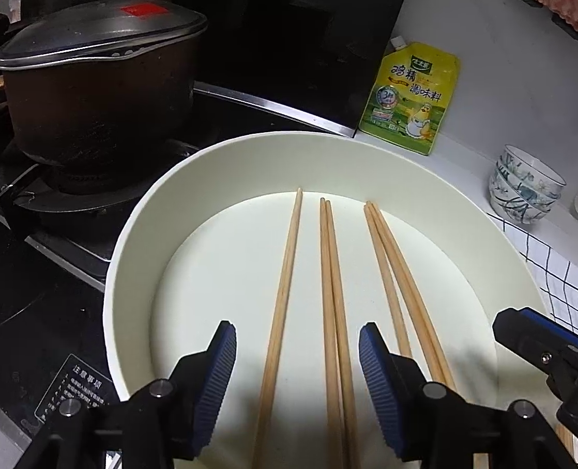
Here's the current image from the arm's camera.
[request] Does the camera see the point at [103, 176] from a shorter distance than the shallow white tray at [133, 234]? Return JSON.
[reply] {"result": false}
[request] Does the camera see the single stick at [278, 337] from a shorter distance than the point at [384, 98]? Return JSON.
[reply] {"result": true}
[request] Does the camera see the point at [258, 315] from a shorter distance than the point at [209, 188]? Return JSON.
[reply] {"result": true}
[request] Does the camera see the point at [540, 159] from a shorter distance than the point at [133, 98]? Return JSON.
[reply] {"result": false}
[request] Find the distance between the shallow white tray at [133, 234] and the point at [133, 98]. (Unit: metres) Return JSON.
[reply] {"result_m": 0.109}
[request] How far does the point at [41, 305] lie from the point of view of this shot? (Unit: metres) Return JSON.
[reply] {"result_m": 0.182}
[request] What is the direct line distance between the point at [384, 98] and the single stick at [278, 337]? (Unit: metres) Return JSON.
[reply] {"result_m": 0.417}
